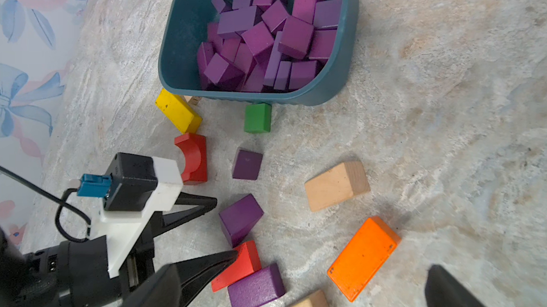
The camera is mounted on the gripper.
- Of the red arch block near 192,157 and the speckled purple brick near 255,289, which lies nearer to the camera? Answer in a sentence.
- When the red arch block near 192,157 and the speckled purple brick near 255,289 are compared by distance to the camera, the closer is the speckled purple brick.
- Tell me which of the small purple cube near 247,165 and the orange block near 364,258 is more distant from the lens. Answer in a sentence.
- Checking the small purple cube near 247,165 against the orange block near 364,258, the farther from the camera turns out to be the small purple cube.
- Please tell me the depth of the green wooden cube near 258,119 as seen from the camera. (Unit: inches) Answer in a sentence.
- The green wooden cube near 258,119 appears at a camera distance of 13.0 inches.
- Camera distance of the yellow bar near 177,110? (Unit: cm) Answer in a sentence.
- From the lens, the yellow bar near 177,110 is about 39.5 centimeters away.
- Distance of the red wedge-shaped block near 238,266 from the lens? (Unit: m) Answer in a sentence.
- From the viewpoint of this photo, the red wedge-shaped block near 238,266 is 0.302 meters away.
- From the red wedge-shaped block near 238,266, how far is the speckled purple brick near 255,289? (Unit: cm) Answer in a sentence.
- The direct distance between the red wedge-shaped block near 238,266 and the speckled purple brick near 255,289 works out to 3.0 centimeters.
